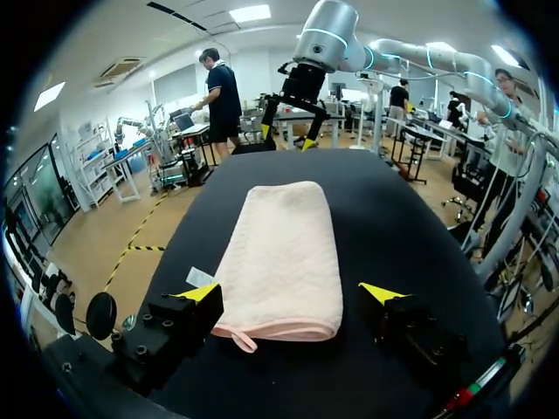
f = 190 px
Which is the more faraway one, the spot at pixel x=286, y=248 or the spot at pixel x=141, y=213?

The spot at pixel x=141, y=213 is farther.

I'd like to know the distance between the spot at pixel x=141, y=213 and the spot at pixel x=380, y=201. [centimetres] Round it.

The distance is about 239 centimetres.

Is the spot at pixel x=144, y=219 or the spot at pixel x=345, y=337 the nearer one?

The closer one is the spot at pixel x=345, y=337.

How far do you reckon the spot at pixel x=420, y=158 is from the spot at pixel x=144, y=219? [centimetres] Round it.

Somewhere around 329 centimetres.

